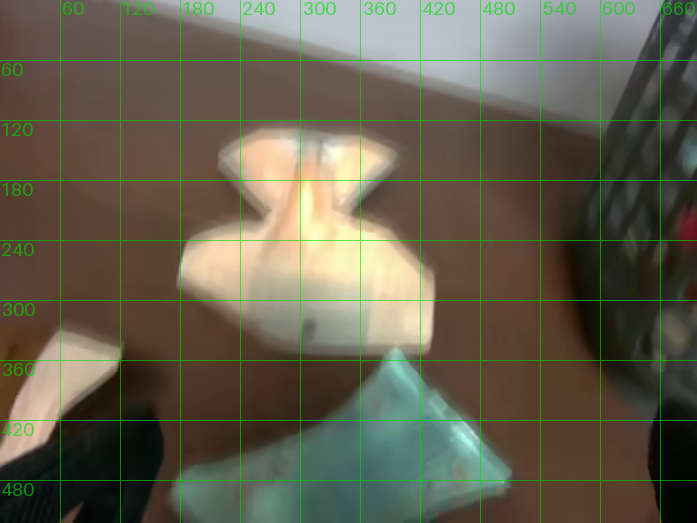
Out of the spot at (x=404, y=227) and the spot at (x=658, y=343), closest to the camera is the spot at (x=658, y=343).
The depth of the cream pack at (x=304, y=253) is 10.4 inches.
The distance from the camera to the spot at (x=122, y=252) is 11.8 inches.
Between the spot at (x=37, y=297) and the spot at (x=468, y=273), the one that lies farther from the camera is the spot at (x=468, y=273).
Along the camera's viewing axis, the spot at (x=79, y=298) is 10.7 inches out.
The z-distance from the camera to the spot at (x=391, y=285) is 10.6 inches.
